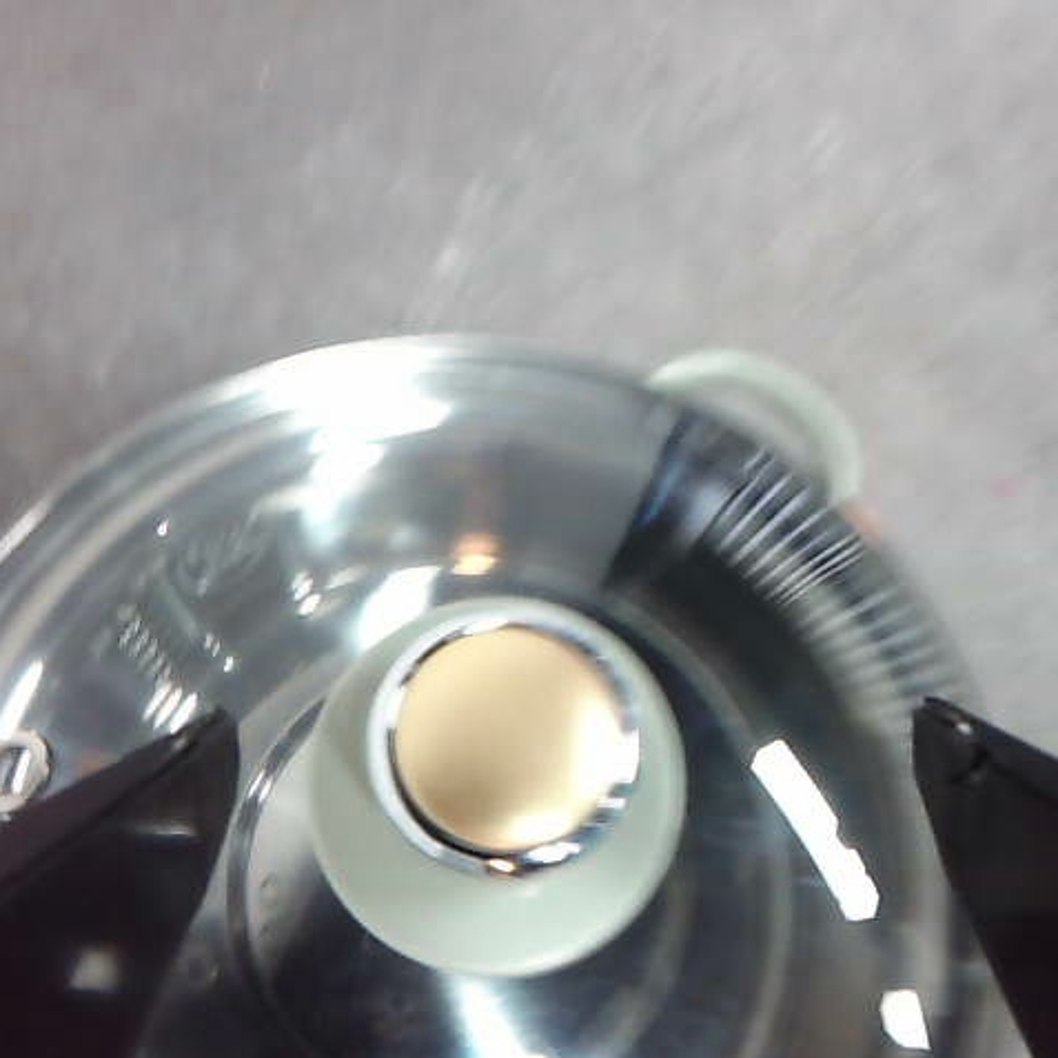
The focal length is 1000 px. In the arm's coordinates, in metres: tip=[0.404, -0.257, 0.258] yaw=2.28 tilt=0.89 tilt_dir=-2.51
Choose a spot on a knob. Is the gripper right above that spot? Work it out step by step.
Knob: pixel (511, 777)
Going straight down, the gripper lands at: (553, 815)
Offset right in the image ≈ -0.007 m
Offset up in the image ≈ 0.006 m
Image right, in the arm's axes = (cos(yaw), sin(yaw)) = (cos(2.28), sin(2.28)) = (-0.651, 0.759)
Image up, in the arm's axes = (-sin(yaw), cos(yaw)) = (-0.759, -0.651)
Move = offset right × image right + offset up × image up = -0.007 × (-0.651, 0.759) + 0.006 × (-0.759, -0.651) = (0.000, -0.009) m
New position = tip + move = (0.404, -0.257) + (0.000, -0.009) = (0.404, -0.266) m
Distance to move = √(0.000² + (-0.009)²) = 0.009 m
Lined up (within 0.02 m)? 0.009 < 0.02, so yes
